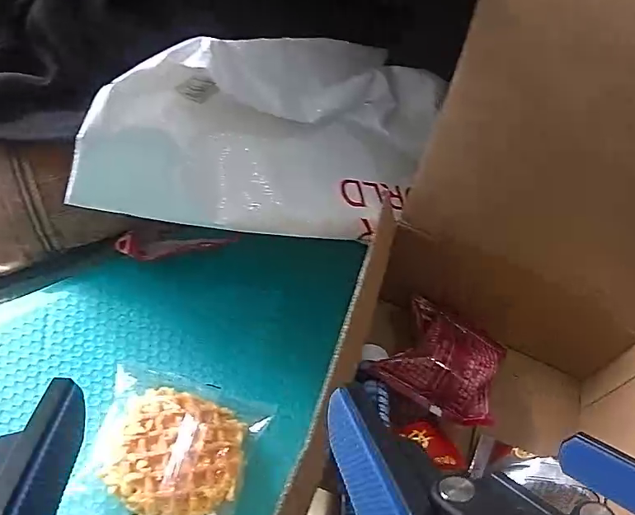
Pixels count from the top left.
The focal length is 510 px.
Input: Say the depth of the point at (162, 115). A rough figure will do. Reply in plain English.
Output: 265 millimeters from the camera.
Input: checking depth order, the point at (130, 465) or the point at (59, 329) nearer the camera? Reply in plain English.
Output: The point at (130, 465), I think.
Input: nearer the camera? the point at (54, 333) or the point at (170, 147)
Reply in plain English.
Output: The closer one is the point at (170, 147).
